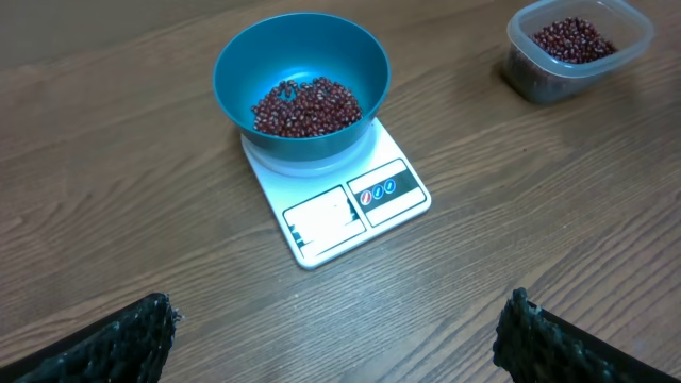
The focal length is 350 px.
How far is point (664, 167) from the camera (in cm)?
39.8
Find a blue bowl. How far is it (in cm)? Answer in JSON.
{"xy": [299, 47], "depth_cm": 38.9}
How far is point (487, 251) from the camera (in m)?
0.349
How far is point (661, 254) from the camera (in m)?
0.349
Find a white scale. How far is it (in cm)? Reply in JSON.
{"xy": [342, 197], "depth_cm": 35.5}
